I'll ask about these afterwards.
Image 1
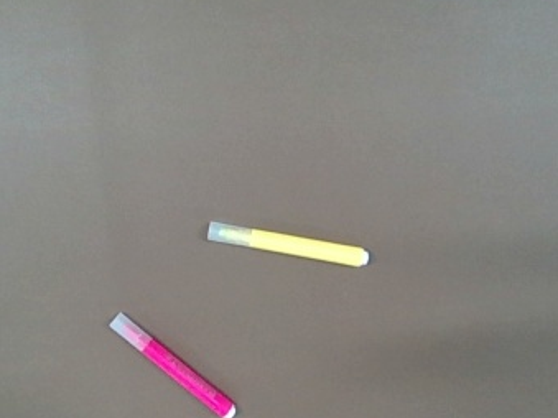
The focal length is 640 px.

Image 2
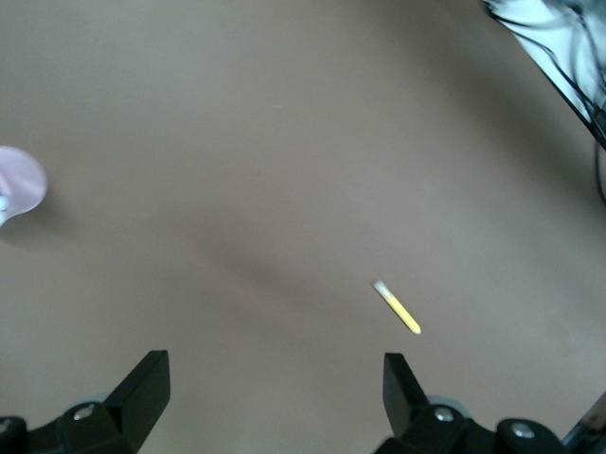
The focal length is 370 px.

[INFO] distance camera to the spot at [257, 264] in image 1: 52.9 cm
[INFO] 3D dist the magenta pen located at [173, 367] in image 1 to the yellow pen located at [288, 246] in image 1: 14.4 cm
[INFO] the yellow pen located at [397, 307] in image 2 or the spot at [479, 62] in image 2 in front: the spot at [479, 62] in image 2
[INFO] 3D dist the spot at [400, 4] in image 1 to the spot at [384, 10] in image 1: 1.3 cm
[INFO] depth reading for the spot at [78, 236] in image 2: 48.7 cm
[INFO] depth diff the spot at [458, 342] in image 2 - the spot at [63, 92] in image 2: 25.7 cm
